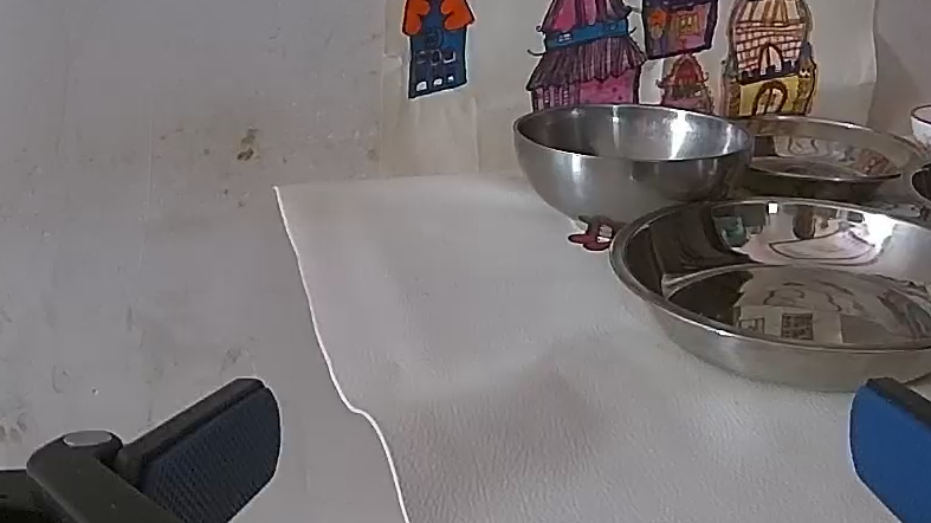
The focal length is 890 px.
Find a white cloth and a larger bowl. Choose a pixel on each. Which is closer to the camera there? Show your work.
White cloth: pixel (577, 472), depth ≈ 25.4 cm
Larger bowl: pixel (590, 162), depth ≈ 41.4 cm
Compare the depths: 25.4 < 41.4
Closer: white cloth
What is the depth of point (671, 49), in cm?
58.7
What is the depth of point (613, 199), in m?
0.418
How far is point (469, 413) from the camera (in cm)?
28.1
